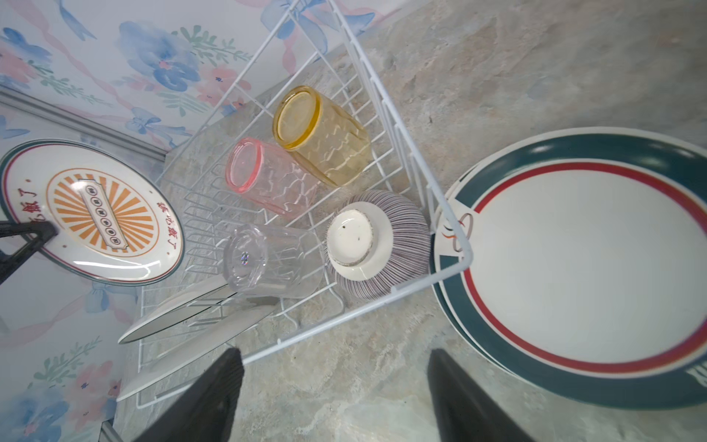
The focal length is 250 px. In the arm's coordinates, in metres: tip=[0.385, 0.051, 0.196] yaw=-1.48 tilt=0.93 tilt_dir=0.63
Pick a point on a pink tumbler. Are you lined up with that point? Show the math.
Pink tumbler: at (266, 177)
Going straight down, the gripper lands at: (439, 324)
Error right in the picture ≈ -0.146 m
Error up in the picture ≈ 0.147 m
Picture right, in the arm's axes = (cos(yaw), sin(yaw)) = (cos(-1.48), sin(-1.48)) = (0.091, -0.996)
Picture up, in the arm's axes = (-sin(yaw), cos(yaw)) = (0.996, 0.091)
Move = error right * picture right + error up * picture up = -0.146 * (0.091, -0.996) + 0.147 * (0.996, 0.091) = (0.133, 0.159) m
New position = tip + move = (0.385, 0.051) + (0.133, 0.159) = (0.518, 0.210) m
Length of the move = sqrt(0.133^2 + 0.159^2) = 0.207 m
Lined up (within 0.02 m)? 0.207 >= 0.02, so no
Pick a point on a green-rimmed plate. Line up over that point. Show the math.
Green-rimmed plate: at (578, 298)
Going straight down, the gripper lands at: (439, 324)
Error right in the picture ≈ 0.100 m
Error up in the picture ≈ 0.021 m
Picture right, in the arm's axes = (cos(yaw), sin(yaw)) = (cos(-1.48), sin(-1.48)) = (0.091, -0.996)
Picture up, in the arm's axes = (-sin(yaw), cos(yaw)) = (0.996, 0.091)
Move = error right * picture right + error up * picture up = 0.100 * (0.091, -0.996) + 0.021 * (0.996, 0.091) = (0.030, -0.098) m
New position = tip + move = (0.385, 0.051) + (0.030, -0.098) = (0.415, -0.047) m
Length of the move = sqrt(0.030^2 + (-0.098)^2) = 0.102 m
Lined up before the move (within 0.02 m)? 0.102 >= 0.02, so no
